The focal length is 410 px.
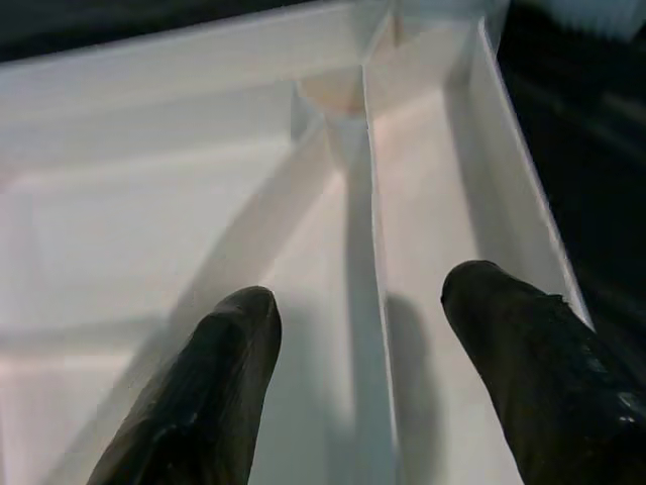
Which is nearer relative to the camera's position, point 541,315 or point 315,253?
point 541,315

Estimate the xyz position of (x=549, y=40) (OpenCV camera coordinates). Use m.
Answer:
(0.117, -0.106, 0.213)

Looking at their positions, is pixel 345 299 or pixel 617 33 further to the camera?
pixel 617 33

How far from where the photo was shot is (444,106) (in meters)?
0.191

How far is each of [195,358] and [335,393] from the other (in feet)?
0.269

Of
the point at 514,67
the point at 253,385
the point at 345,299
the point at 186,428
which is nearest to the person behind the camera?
the point at 186,428

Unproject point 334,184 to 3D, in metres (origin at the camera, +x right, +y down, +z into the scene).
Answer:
(0.003, -0.026, 0.184)

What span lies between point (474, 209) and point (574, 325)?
0.099 meters

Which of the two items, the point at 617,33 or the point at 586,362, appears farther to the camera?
the point at 617,33

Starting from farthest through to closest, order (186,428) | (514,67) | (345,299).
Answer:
(514,67)
(345,299)
(186,428)

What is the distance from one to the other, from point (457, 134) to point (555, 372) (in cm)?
14.3

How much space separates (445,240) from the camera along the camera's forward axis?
15.6 centimetres

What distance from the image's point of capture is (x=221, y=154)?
206mm

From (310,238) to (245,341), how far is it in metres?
0.101

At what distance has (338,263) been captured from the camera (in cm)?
16.5

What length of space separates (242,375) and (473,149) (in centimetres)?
14.8

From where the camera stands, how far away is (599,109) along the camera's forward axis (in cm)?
19.1

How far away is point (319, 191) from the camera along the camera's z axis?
182 mm

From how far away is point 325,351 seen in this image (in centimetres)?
14.6

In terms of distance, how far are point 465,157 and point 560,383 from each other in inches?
5.24

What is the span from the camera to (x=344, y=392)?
0.136 metres

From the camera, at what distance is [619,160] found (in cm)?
17.4

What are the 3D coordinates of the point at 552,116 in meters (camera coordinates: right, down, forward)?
(0.103, -0.058, 0.187)
